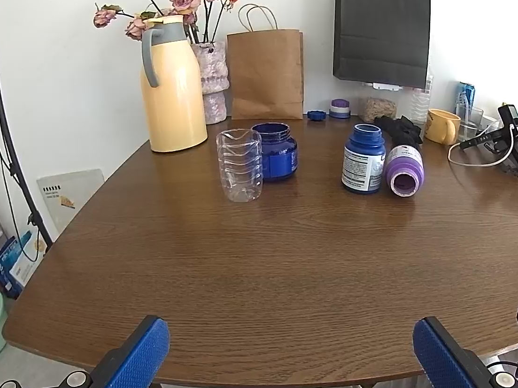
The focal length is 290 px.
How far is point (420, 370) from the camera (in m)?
0.210
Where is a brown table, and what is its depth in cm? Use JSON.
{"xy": [292, 264], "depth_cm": 31.7}
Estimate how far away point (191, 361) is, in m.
0.221
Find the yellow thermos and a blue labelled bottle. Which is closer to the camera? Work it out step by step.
Yellow thermos: at (172, 86), depth: about 50.8 cm
Blue labelled bottle: at (363, 158), depth: about 40.1 cm
Compare the depths: 40.1 < 50.8
Answer: blue labelled bottle
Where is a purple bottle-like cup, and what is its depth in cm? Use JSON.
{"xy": [405, 167], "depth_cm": 39.9}
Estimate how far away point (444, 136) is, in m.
0.637
